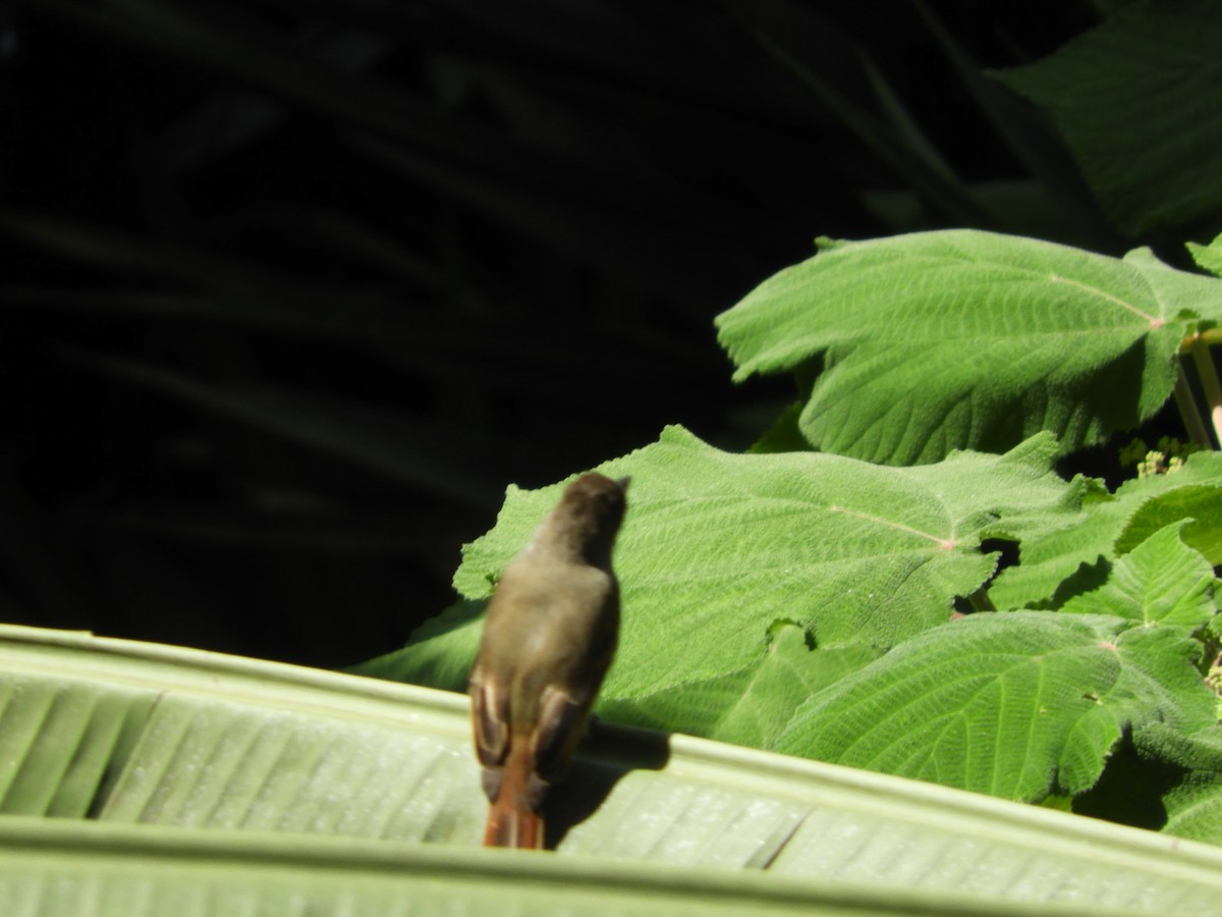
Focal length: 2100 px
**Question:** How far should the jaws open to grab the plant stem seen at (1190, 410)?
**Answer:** 0.007 metres

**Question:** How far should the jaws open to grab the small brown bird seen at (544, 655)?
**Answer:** 0.052 metres

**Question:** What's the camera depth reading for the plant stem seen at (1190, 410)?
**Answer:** 0.918 metres

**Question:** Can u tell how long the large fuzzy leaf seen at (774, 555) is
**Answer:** 0.287 metres

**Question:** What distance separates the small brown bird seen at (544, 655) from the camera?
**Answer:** 0.848 metres

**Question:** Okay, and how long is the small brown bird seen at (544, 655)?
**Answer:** 0.156 metres

